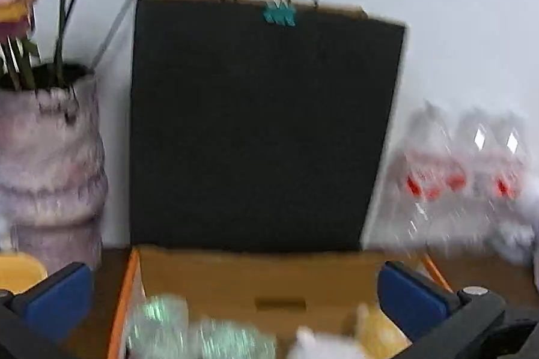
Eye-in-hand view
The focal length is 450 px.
Q1. Suppose you trimmed away the right half of the picture. Would most of the purple vase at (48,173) remain?
A1. Yes

Q2. Which side of the photo, top or bottom, should a crop start from so that the yellow mug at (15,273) disappears before the purple vase?
A2. Bottom

